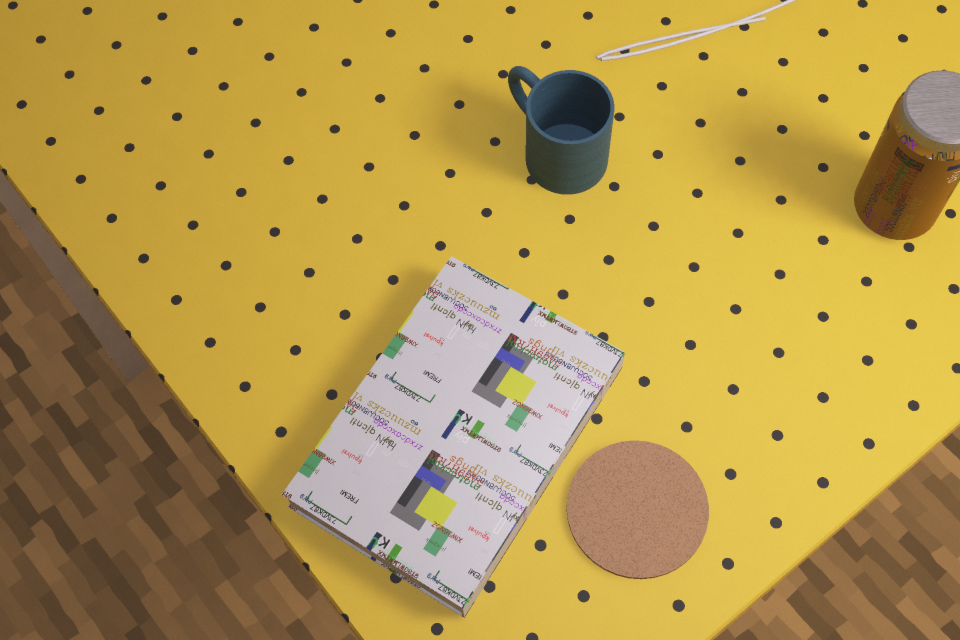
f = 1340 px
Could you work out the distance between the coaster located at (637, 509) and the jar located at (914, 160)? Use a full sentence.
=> Between the coaster located at (637, 509) and the jar located at (914, 160), the distance is 12.4 inches.
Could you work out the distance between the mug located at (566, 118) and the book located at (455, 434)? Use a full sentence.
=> Between the mug located at (566, 118) and the book located at (455, 434), the distance is 11.5 inches.
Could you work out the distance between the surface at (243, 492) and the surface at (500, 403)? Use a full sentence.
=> Between the surface at (243, 492) and the surface at (500, 403), the distance is 36.6 inches.
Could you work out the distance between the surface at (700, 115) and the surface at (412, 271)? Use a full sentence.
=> Between the surface at (700, 115) and the surface at (412, 271), the distance is 10.8 inches.
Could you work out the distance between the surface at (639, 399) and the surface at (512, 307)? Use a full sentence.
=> Between the surface at (639, 399) and the surface at (512, 307), the distance is 4.6 inches.
